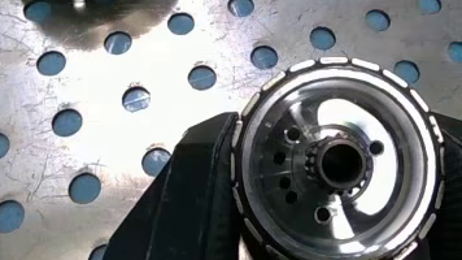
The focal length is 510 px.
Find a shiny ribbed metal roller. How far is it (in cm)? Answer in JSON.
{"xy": [338, 164], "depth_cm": 8.4}
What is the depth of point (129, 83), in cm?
11.2
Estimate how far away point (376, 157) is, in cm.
8.6
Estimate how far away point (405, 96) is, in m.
0.088
